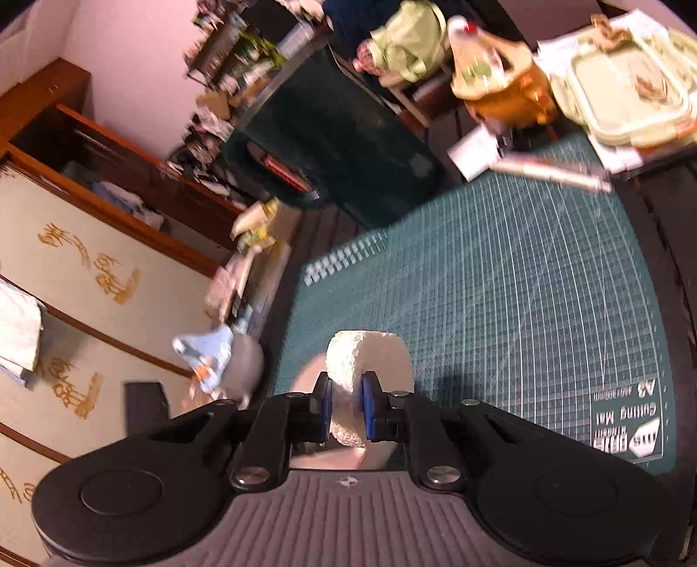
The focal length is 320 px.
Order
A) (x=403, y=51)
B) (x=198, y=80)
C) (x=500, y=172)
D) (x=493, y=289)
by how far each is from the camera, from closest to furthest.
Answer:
(x=493, y=289) < (x=500, y=172) < (x=403, y=51) < (x=198, y=80)

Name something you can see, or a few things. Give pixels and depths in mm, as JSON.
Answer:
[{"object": "mat", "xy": [500, 284], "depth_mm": 248}, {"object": "sponge", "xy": [370, 359], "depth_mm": 133}]

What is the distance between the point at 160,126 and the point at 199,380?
2453 millimetres

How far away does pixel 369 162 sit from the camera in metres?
0.340

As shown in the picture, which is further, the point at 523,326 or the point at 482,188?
the point at 482,188

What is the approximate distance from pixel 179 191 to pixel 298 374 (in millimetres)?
2494

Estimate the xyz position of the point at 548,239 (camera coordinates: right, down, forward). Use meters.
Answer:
(0.162, -0.053, 0.225)

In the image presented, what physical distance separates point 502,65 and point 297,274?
1.438 feet

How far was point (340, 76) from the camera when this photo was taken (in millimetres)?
286

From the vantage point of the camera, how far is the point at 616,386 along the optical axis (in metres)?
0.145

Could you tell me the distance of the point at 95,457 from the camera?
47 mm

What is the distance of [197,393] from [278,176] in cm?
37.2

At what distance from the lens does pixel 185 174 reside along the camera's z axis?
1.937 metres

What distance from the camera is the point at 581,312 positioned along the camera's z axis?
184mm

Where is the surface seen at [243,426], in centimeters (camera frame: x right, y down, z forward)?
(-2.9, 3.3, 8.1)

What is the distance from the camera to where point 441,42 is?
2.392 feet

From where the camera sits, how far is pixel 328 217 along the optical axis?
55.3 cm

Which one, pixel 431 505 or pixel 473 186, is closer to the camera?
pixel 431 505
